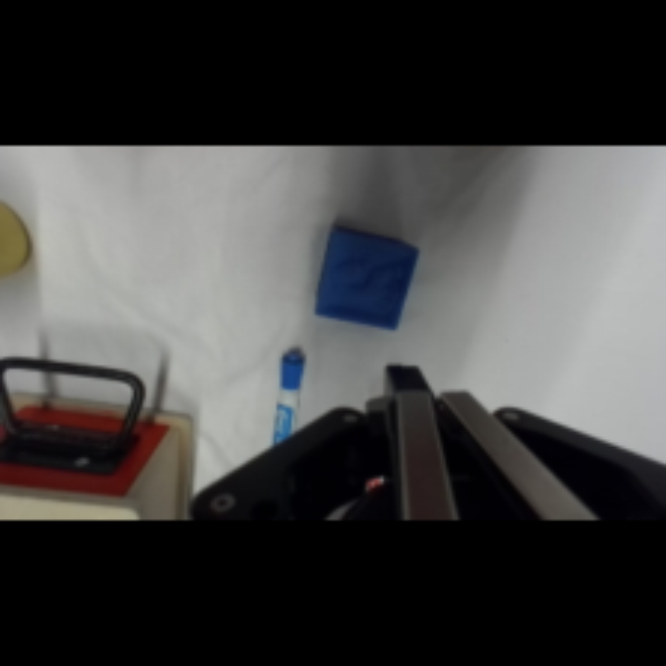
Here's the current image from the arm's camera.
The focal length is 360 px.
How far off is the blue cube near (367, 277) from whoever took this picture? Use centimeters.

Roughly 22 centimeters.

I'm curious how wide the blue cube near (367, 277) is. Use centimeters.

Roughly 5 centimeters.

